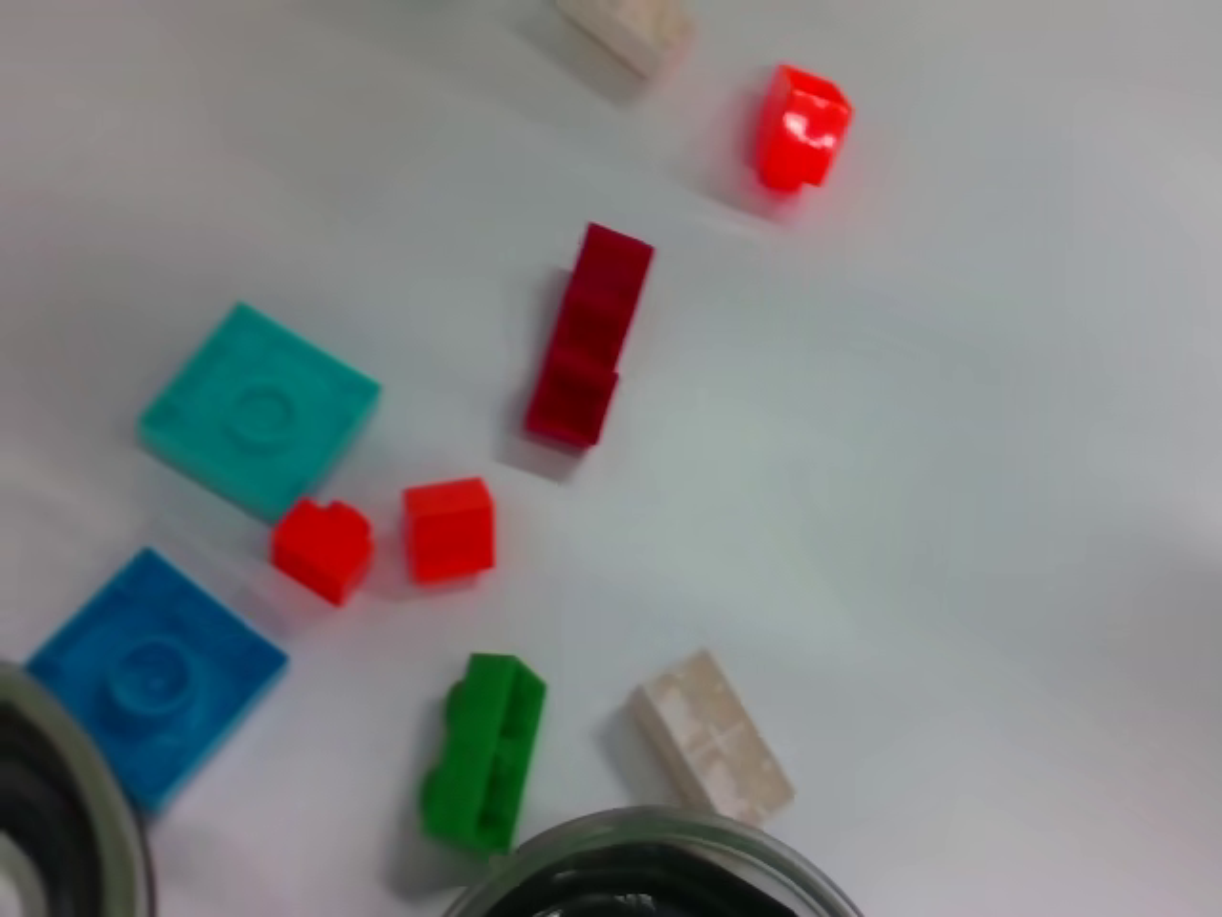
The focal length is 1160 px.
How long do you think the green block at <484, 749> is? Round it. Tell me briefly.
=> Roughly 3 cm.
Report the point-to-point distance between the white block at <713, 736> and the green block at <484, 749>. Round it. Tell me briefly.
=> It's about 4 cm.
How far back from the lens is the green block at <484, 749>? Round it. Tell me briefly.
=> Approximately 21 cm.
